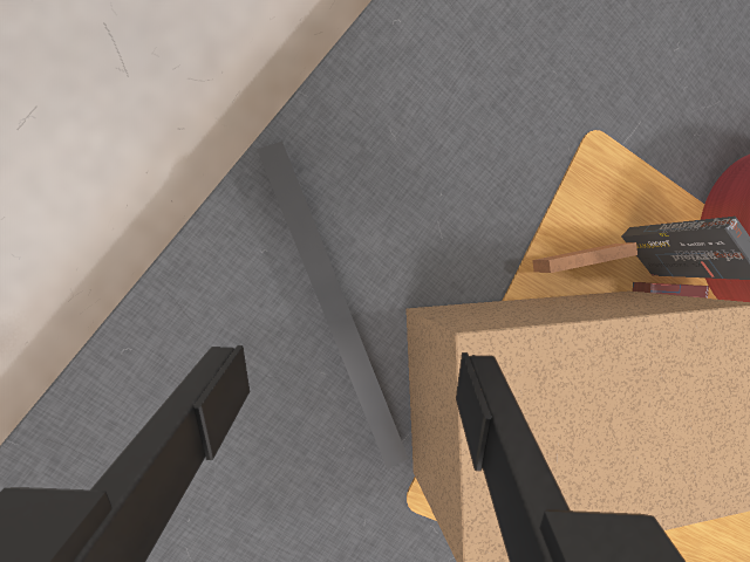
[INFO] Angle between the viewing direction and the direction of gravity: 11 deg
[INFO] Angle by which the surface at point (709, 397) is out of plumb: 90 deg
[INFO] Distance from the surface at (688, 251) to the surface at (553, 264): 10 cm
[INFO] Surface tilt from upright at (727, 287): 10 deg
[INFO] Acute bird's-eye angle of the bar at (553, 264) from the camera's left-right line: 10 deg
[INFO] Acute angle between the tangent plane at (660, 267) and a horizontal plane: 90 deg
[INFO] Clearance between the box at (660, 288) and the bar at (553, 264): 3 cm
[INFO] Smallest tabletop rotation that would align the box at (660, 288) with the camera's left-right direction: 3 deg
